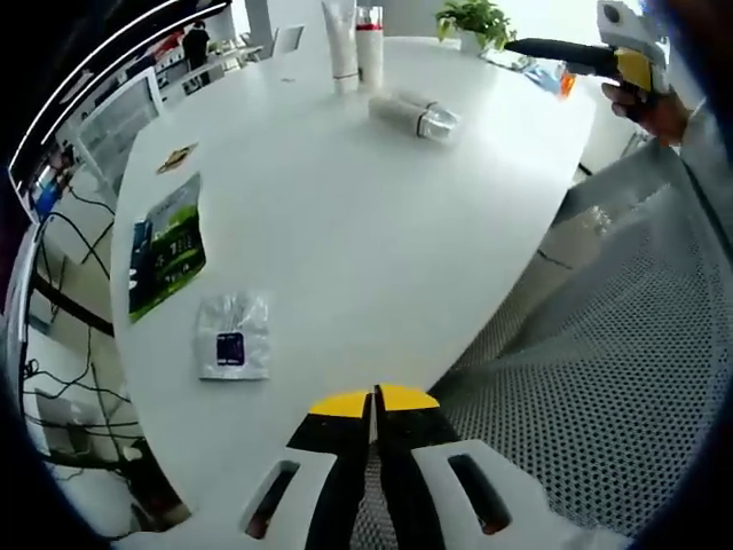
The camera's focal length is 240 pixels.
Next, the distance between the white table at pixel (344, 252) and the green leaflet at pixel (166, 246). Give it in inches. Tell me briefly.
Estimated: 7.3 inches.
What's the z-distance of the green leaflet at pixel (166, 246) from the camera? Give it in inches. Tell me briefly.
Depth: 7.0 inches.
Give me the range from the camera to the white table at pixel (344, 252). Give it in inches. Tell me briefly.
Looks like 6.8 inches.
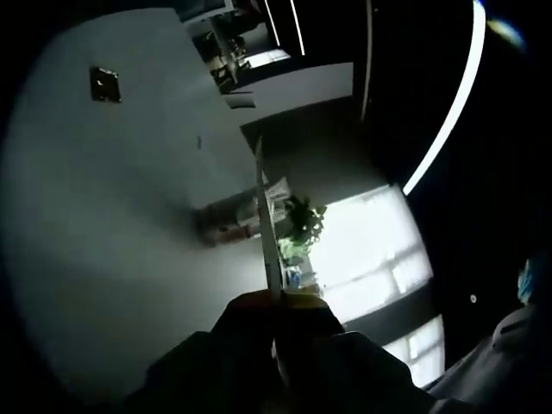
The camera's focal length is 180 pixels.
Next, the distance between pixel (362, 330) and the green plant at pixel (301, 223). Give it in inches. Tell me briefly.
Estimated: 80.2 inches.
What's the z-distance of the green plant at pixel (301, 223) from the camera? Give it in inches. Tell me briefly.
Depth: 47.6 inches.
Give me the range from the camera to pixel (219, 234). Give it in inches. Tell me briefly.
Looks like 12.9 inches.
